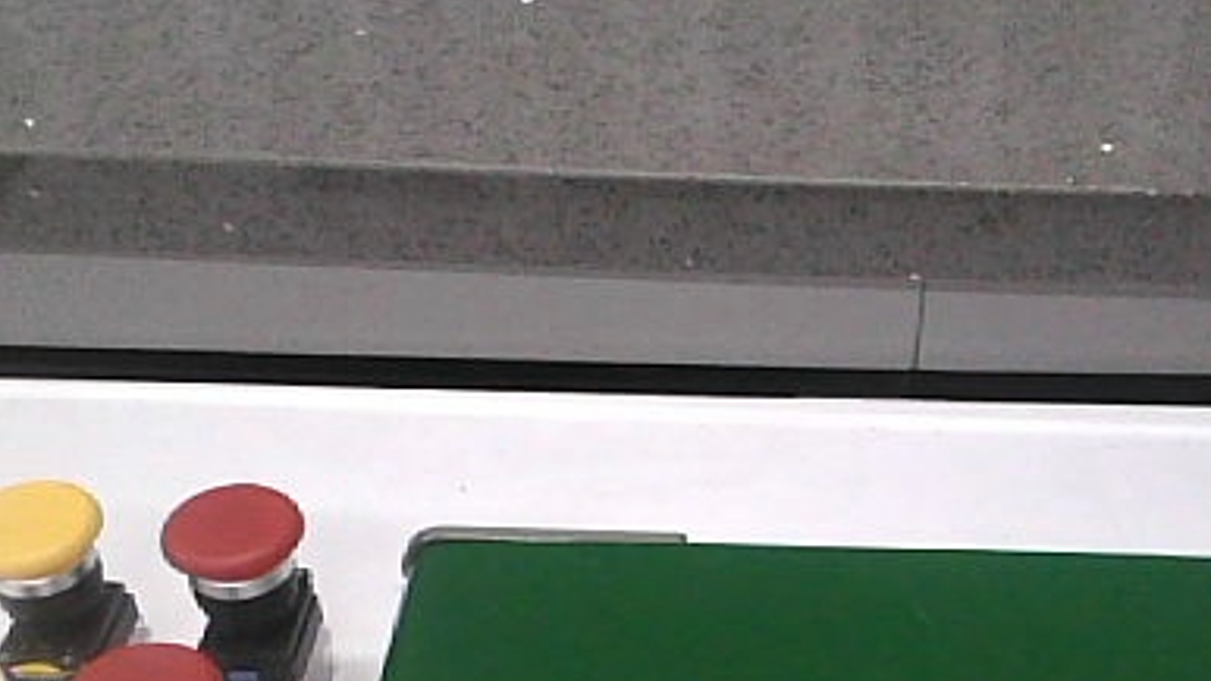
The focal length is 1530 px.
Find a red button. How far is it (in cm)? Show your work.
Pixel: (236, 531)
Endpoints: (164, 533), (302, 533)
Size in the image = 302 - 164 = 138 px
Actual size ~ 3.8 cm
Depth = focal length * actual size / size in the image = 1530 * 3.8 / 138 = 42.1 cm
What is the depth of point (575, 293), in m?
0.58
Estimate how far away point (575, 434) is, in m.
0.59
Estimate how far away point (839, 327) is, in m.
0.60
